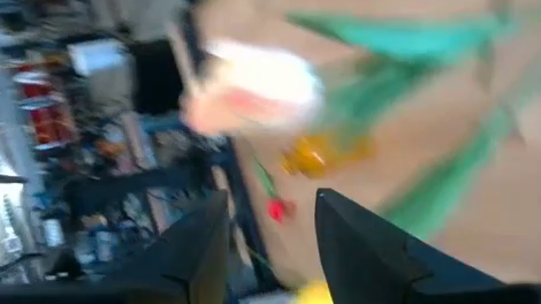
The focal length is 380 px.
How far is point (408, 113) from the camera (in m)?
0.477
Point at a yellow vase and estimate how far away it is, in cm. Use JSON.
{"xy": [318, 156], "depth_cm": 50.8}
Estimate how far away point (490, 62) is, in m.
0.375
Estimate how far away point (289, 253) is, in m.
0.883
